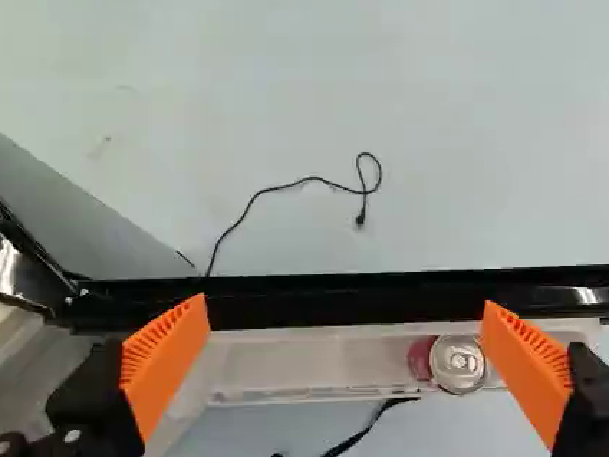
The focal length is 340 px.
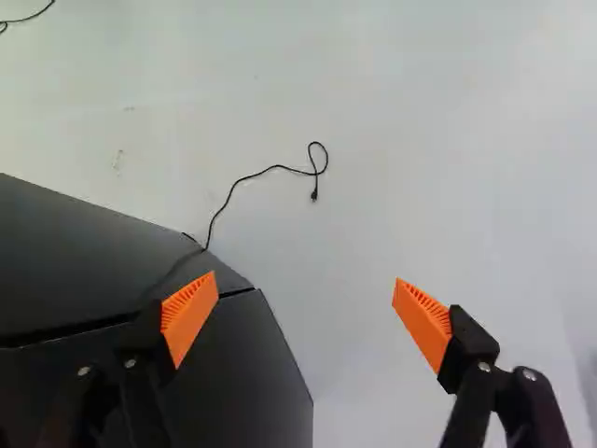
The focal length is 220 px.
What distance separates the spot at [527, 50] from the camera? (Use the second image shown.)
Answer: 109.5 centimeters
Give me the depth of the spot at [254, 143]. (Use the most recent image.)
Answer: 105.6 centimeters
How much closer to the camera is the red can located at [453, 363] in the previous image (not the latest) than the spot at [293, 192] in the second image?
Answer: 71.7 centimeters
